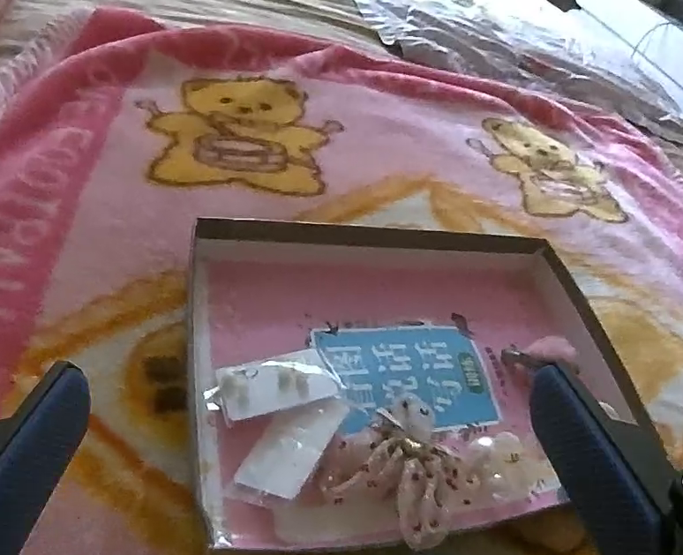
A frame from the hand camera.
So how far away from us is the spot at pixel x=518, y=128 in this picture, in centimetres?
approx. 68.6 centimetres
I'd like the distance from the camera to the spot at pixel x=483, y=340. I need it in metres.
approx. 0.402 metres
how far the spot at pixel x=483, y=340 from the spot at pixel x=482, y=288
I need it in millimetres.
approx. 59 millimetres
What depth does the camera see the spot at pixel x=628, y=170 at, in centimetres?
approx. 69.1 centimetres
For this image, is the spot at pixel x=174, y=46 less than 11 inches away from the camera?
no
